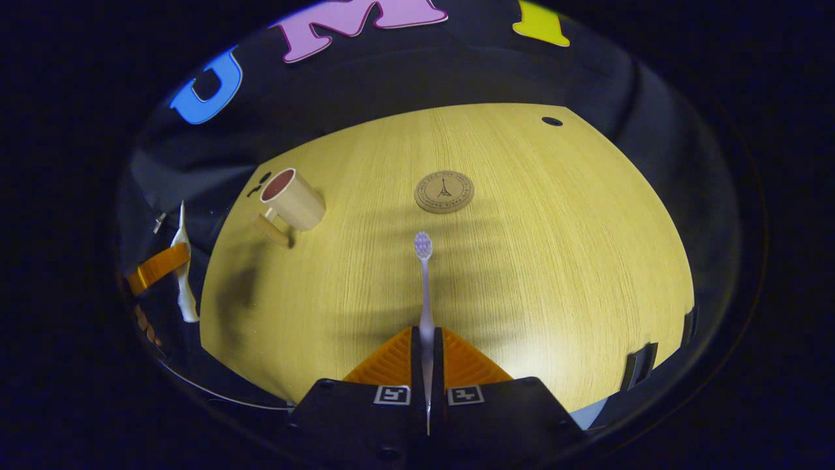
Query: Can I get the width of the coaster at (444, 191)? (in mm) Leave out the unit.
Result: 92
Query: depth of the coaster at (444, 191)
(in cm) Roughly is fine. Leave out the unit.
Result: 31
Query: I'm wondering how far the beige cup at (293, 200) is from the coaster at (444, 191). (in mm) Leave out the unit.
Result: 236
